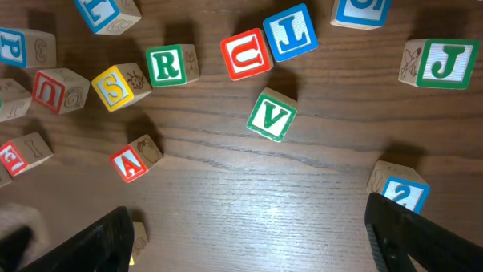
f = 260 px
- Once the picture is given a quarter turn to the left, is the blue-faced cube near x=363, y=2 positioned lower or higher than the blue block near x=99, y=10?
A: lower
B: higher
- B
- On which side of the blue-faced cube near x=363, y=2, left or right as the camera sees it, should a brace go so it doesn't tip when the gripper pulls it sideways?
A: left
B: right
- A
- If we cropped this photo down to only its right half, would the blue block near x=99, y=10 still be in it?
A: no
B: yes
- A
